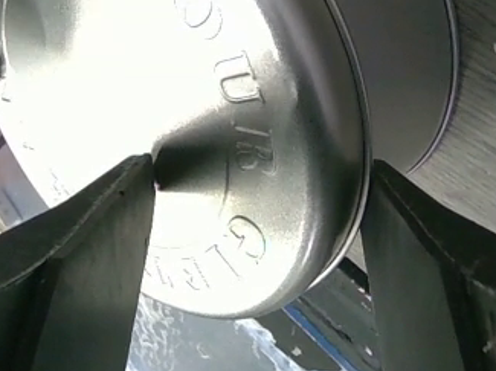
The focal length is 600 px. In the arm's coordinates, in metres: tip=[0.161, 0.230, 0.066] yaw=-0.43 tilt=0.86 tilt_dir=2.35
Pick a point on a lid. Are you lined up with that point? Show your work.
Lid: at (154, 14)
Spot straight below the gripper: (254, 170)
Error right in the picture ≈ -0.017 m
Error up in the picture ≈ 0.042 m
Picture right, in the arm's axes = (cos(yaw), sin(yaw)) = (cos(-0.43), sin(-0.43)) = (0.909, -0.417)
Picture up, in the arm's axes = (-sin(yaw), cos(yaw)) = (0.417, 0.909)
Move = error right · picture right + error up · picture up = -0.017 · (0.909, -0.417) + 0.042 · (0.417, 0.909) = (0.002, 0.045) m
New position = tip + move = (0.161, 0.230) + (0.002, 0.045) = (0.163, 0.275) m
Distance to move = √(0.002² + 0.045²) = 0.045 m
Lined up (within 0.02 m)? 0.045 ≥ 0.02, so no
